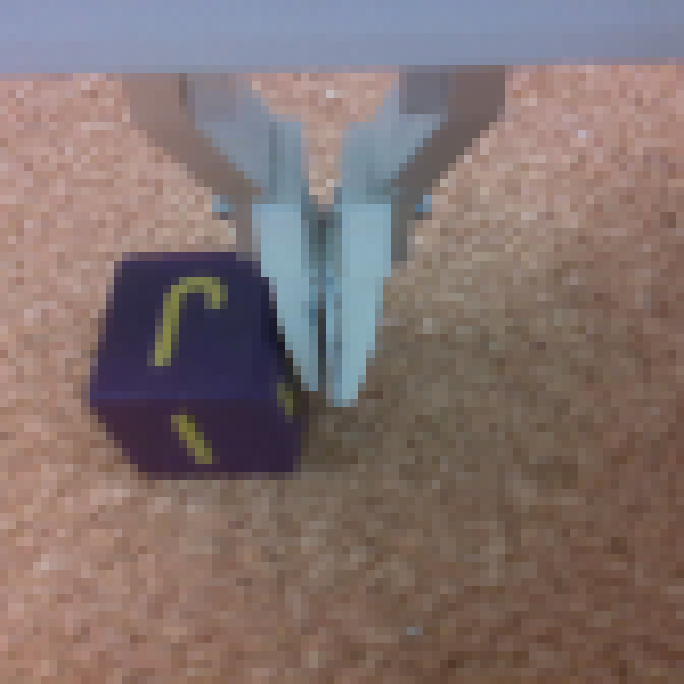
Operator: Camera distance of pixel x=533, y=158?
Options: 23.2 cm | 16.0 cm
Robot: 23.2 cm
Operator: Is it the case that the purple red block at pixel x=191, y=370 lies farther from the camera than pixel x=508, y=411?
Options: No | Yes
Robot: No
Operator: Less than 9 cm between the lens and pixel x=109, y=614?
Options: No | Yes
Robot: No
